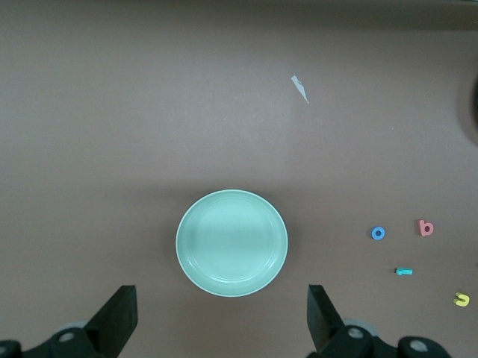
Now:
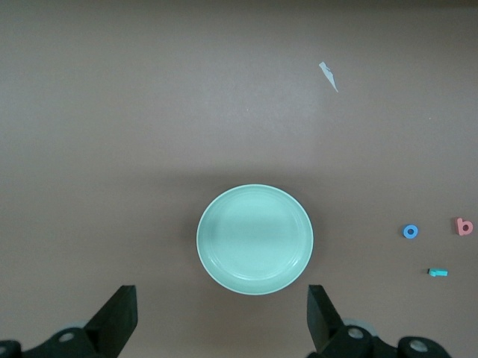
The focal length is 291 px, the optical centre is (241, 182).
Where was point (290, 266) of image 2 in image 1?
[267, 268]
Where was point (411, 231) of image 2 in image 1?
[379, 233]
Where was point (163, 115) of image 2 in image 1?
[143, 124]
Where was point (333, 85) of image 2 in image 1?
[304, 97]
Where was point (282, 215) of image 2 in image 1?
[258, 219]
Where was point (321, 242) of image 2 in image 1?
[296, 245]
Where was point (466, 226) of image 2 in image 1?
[427, 227]
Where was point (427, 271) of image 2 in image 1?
[394, 270]
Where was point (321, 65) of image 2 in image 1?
[293, 78]
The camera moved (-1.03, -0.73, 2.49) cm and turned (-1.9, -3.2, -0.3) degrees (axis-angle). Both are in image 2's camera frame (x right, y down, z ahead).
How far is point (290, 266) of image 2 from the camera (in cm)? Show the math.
Match in image 1: (267, 268)
Lens distortion: small
Without the rotation = (267, 268) rotated by (1.9, 3.2, 0.3) degrees = (283, 258)
Disparity in y = 258 - 266 = -8 px, too small to triangulate
Depth ≈ 51.4 cm
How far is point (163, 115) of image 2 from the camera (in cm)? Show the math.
Match in image 1: (143, 124)
Lens distortion: small
Without the rotation = (143, 124) rotated by (1.9, 3.2, 0.3) degrees = (160, 115)
Disparity in x = 160 - 163 = -3 px, too small to triangulate
Depth ≈ 49.1 cm
